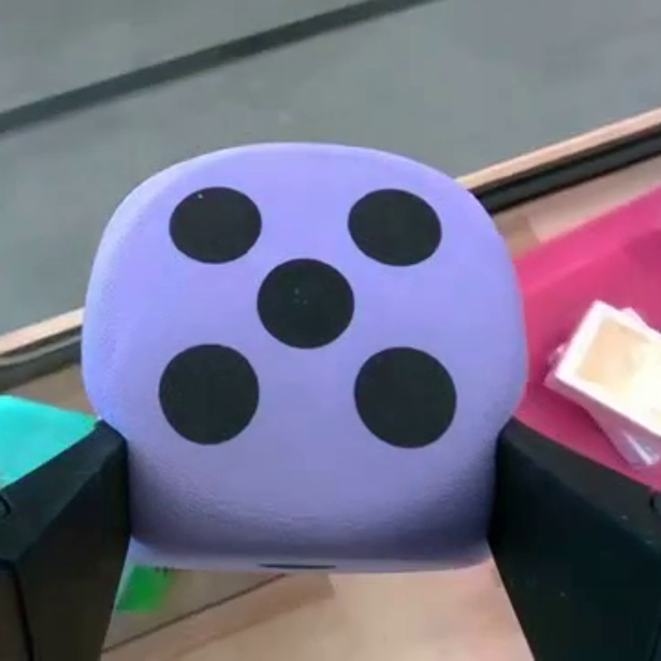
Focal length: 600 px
The purple die at (303, 349): how wide?
Answer: I'd put it at 2.9 inches.
Where along the depth axis is the purple die at (303, 349), counting from the camera?
Answer: 3.9 inches or so.
